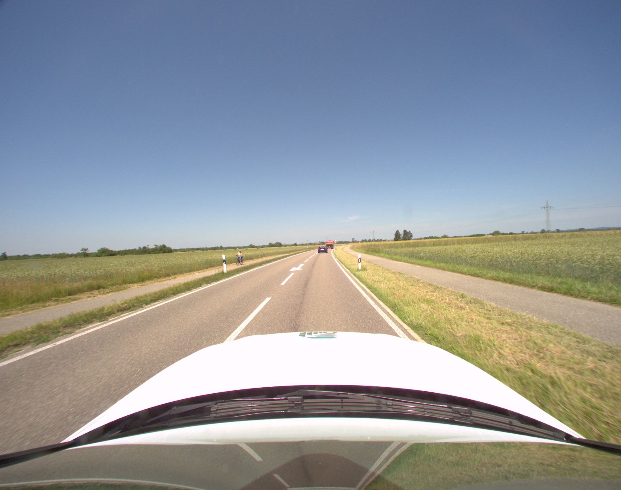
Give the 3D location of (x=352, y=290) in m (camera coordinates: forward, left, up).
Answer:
(7.68, -1.26, -1.53)

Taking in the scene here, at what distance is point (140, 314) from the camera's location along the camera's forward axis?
527 centimetres

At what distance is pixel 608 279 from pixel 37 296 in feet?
67.2

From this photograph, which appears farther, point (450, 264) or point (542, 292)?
point (450, 264)

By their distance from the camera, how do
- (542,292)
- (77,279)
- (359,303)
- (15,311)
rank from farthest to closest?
(77,279), (15,311), (542,292), (359,303)

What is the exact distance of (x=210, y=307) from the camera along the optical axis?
5.70m

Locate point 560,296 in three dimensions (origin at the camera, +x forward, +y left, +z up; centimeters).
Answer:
(659, -698, -147)

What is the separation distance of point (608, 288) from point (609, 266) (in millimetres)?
1994

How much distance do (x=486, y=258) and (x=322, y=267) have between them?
9.95m

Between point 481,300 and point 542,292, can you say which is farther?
point 542,292

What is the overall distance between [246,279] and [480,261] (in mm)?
12355

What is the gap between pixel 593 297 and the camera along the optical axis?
608 centimetres

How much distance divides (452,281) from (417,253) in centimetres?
1198

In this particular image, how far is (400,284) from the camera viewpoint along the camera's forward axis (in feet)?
27.6

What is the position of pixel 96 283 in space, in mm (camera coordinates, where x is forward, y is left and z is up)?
(11935, 11199, -2027)

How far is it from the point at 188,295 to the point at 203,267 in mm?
17198

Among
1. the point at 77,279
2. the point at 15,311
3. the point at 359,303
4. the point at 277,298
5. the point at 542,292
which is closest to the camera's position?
the point at 359,303

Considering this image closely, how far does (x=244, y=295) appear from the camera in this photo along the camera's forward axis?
7.12m

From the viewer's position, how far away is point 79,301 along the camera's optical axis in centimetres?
974

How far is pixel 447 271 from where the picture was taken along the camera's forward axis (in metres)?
12.6

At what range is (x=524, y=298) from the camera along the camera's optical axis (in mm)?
6493

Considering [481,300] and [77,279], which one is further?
[77,279]

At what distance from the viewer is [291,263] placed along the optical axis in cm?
1894
